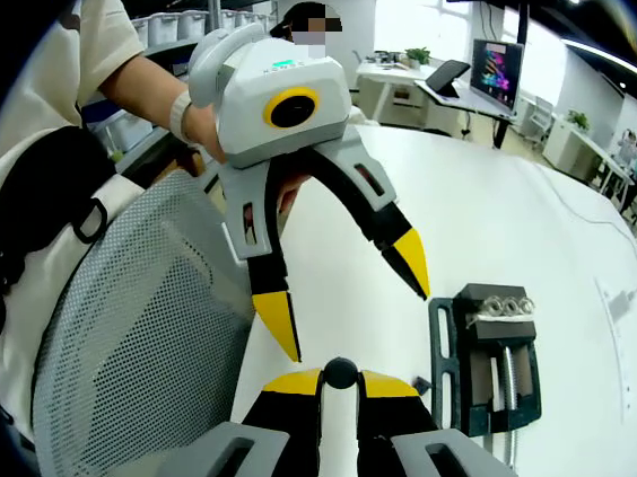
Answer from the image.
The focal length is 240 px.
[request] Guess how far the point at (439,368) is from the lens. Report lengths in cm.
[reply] 17.9
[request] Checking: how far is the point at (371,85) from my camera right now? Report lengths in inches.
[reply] 94.8
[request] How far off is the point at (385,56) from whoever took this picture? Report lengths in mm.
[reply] 2420
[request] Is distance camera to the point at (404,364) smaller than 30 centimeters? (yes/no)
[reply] Yes
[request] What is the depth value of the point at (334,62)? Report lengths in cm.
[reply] 8.7
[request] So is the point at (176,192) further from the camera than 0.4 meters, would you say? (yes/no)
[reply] No
